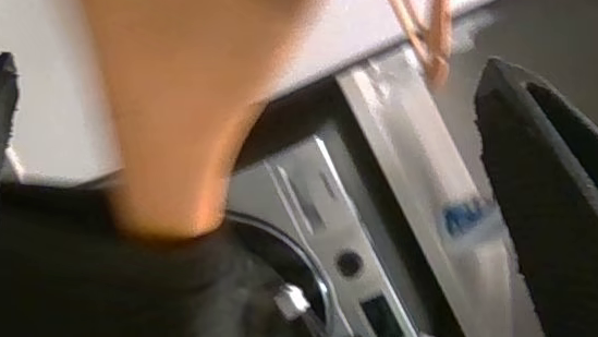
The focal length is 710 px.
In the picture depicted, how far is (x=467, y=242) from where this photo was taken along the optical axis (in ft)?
5.869

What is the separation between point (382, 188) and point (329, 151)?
0.490 ft

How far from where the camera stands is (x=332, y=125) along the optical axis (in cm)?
165.7

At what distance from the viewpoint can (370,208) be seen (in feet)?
5.567

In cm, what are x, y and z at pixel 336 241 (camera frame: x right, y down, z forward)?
(7.9, 15.6, 163.5)

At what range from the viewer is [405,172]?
1.684 meters

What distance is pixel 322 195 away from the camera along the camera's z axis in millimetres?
1621

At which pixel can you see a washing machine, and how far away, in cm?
[361,250], 163.8 cm

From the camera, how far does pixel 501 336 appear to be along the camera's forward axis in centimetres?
180.1

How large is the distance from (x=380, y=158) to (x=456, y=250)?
28.9 cm

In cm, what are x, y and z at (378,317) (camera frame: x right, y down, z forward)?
(17.0, 32.2, 165.7)

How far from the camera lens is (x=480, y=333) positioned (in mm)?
1760

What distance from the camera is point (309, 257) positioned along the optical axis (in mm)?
1638
